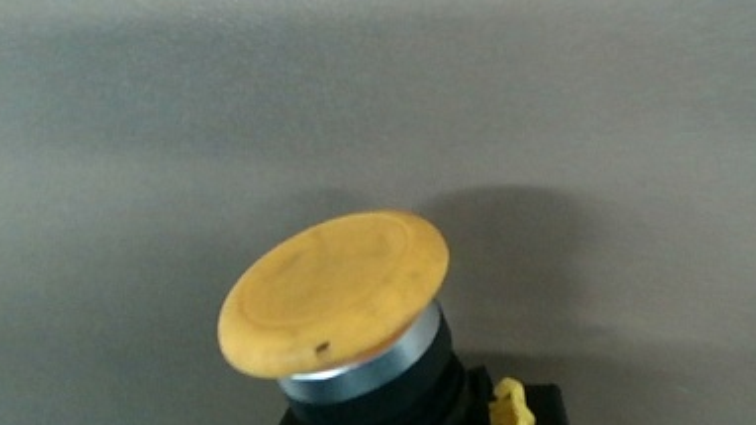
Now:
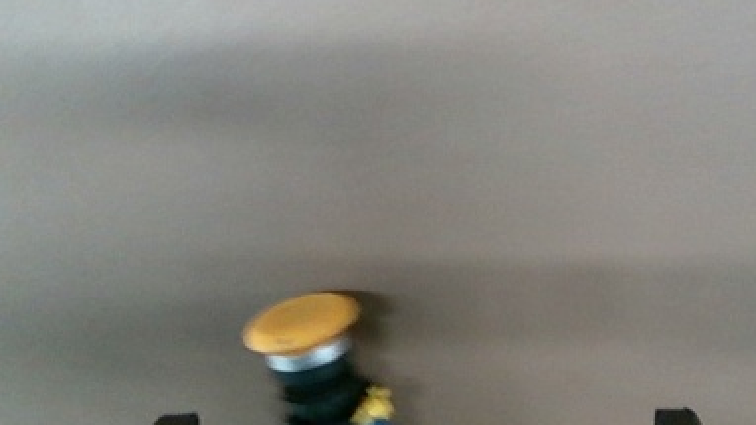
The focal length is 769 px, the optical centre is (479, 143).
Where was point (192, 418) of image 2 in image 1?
on the gripper
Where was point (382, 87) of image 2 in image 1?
out of view
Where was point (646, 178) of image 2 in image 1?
out of view
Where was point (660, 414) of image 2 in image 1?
on the gripper
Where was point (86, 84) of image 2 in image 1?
out of view
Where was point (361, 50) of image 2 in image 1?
out of view
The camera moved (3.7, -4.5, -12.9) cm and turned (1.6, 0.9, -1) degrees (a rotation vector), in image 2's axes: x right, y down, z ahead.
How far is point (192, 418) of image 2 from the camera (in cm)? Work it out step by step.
Match in image 1: it moves with the camera, so can't triangulate
Depth by eye ≈ 14.7 cm
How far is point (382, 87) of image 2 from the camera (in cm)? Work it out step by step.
Match in image 1: out of view, so can't triangulate
Depth by eye ≈ 28.0 cm
